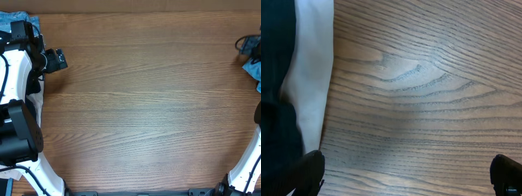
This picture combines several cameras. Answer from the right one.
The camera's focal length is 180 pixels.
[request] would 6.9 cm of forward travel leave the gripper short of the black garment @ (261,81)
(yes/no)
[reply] no
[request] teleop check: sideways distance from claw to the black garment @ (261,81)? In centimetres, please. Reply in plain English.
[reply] Around 10.4 cm to the left.
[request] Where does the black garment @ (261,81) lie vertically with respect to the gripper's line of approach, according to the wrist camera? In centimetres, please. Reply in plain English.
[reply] 2.8 cm up in the tool frame.
